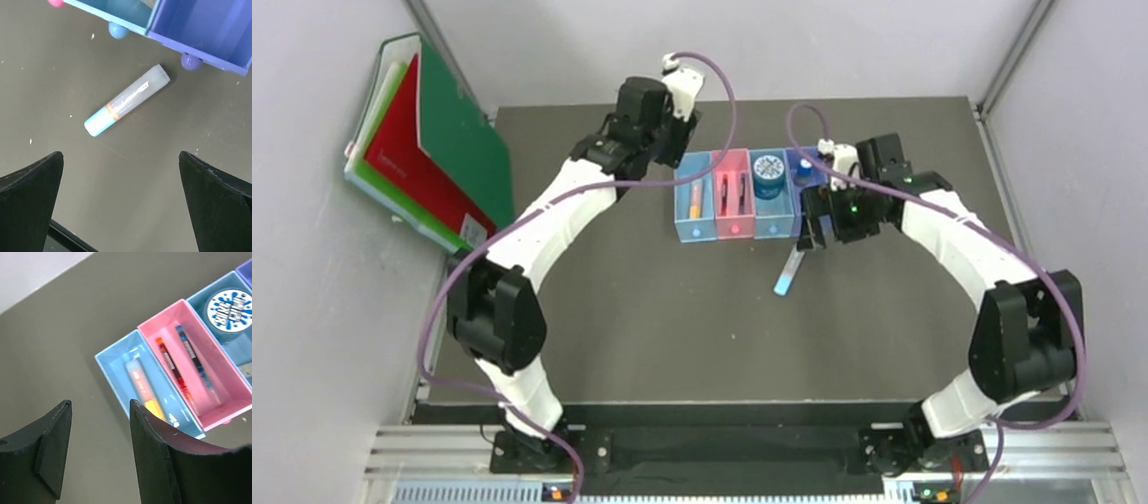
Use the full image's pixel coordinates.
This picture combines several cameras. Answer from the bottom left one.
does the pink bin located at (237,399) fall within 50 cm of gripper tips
yes
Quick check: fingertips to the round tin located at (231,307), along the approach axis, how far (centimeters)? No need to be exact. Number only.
16
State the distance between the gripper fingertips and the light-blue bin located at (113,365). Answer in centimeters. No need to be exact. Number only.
22
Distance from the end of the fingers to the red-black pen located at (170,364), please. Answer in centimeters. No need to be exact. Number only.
23
